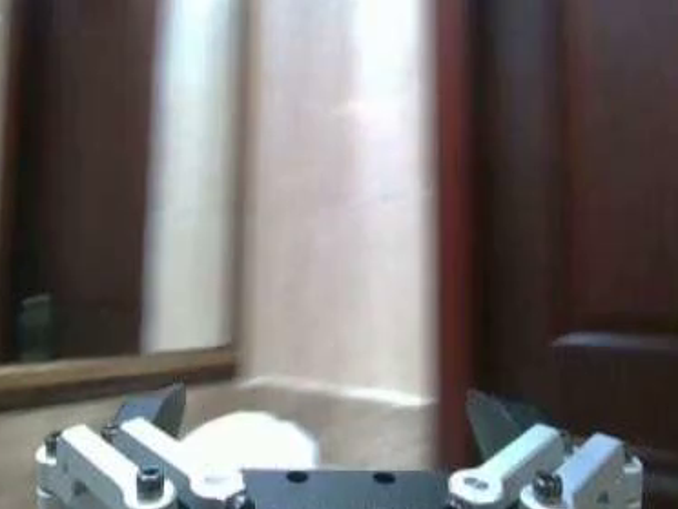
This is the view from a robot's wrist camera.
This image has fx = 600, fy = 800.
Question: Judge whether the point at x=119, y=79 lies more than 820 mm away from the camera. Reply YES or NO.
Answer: YES

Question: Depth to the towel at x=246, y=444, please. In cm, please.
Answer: 94.7 cm

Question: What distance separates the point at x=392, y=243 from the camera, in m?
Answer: 1.131 m

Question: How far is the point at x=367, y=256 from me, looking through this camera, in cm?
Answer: 115.6 cm

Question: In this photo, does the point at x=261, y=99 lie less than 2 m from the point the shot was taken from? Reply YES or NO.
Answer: YES

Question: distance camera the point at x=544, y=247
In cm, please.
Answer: 108.2 cm

